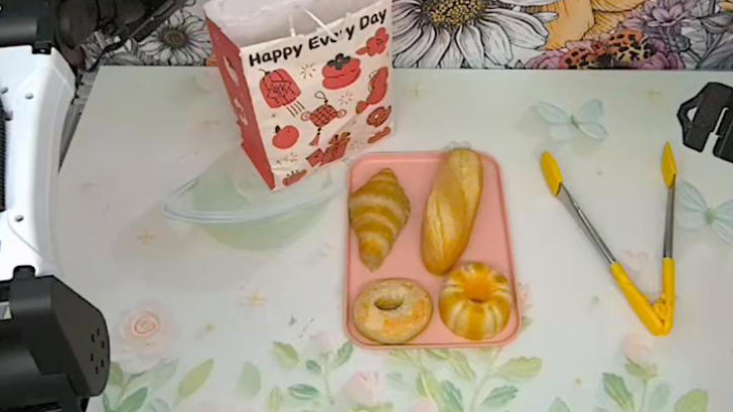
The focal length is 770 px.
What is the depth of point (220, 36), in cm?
93.1
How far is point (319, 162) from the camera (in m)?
1.085
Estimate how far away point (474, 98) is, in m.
1.242
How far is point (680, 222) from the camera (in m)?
1.065
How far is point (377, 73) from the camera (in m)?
1.027
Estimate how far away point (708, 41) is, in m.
1.244
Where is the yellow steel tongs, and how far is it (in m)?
(661, 314), 0.945 m
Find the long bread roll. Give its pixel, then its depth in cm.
(456, 188), 104.3 cm
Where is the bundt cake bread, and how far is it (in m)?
(476, 300), 0.944 m
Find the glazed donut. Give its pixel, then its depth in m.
(386, 311), 0.933 m
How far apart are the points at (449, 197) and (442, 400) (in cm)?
26.5
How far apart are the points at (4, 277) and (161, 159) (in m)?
0.659
